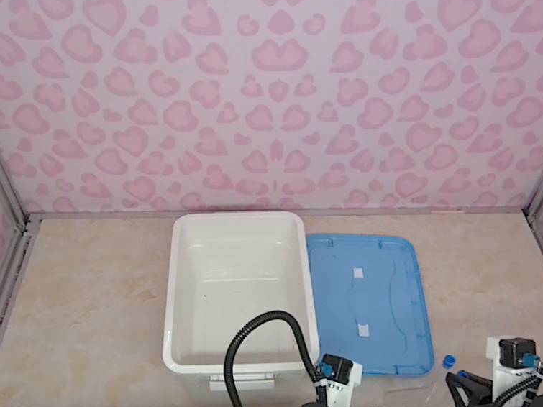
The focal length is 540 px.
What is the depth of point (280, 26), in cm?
94.2
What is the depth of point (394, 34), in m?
0.954
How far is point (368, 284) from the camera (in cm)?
109.5
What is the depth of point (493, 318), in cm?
105.2
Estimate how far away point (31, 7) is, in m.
0.909
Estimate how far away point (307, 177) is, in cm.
119.3
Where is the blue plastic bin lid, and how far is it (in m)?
(370, 310), 1.063 m
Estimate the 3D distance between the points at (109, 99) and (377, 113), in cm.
53.0
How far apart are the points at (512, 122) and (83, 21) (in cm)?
84.5
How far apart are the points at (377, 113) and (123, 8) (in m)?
0.516
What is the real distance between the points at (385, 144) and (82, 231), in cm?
69.1
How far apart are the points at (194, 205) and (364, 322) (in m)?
0.480
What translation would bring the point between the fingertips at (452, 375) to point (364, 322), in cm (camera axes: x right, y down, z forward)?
-5.5, -3.7, 30.4
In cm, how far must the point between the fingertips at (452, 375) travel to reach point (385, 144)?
55.9
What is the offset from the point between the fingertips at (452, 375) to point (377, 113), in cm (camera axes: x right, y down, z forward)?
-2.3, -45.1, 34.0
